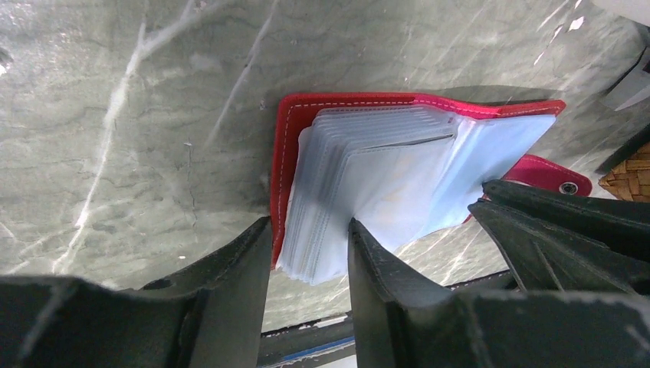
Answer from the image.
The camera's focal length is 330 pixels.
Straight-line range from the fingertips to the brown woven tray @ (626, 182): 26.5 cm.
The distance from the fingertips to the red cover @ (536, 172) is 15.8 cm.
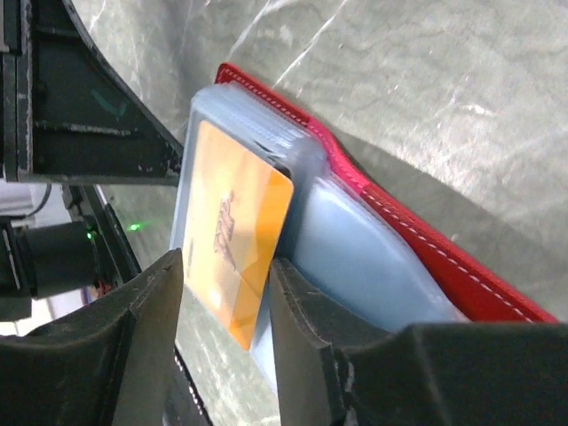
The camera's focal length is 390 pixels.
Straight-line range from the fingertips to the red cover @ (484, 296): 8.6 cm.
